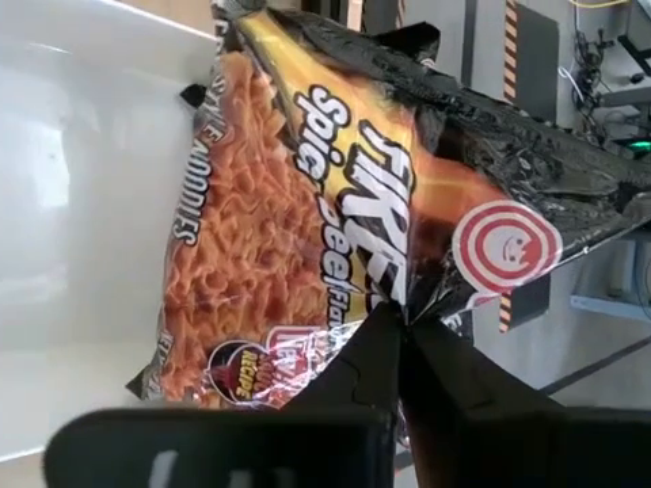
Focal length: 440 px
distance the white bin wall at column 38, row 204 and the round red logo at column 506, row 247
17.9 cm
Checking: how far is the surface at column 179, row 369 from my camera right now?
12.2 cm
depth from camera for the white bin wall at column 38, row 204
18.3 cm
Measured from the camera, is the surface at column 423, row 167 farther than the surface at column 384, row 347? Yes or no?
Yes
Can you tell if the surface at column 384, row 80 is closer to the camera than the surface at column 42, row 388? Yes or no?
Yes
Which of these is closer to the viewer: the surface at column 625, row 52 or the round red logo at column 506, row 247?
The round red logo at column 506, row 247
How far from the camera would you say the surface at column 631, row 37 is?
240.4 cm
